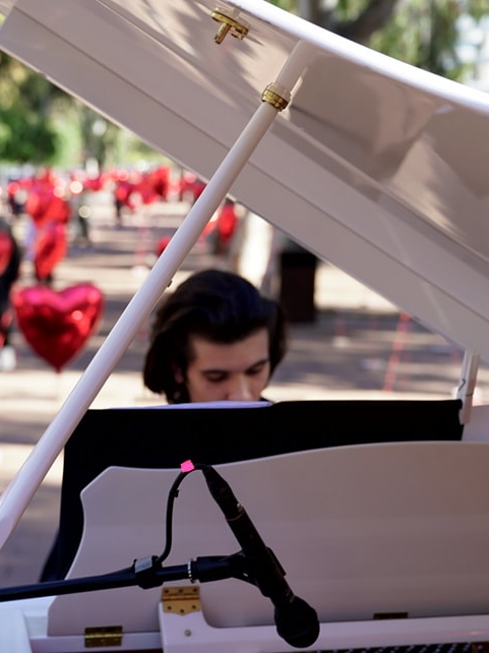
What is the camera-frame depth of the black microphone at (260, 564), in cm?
175.9
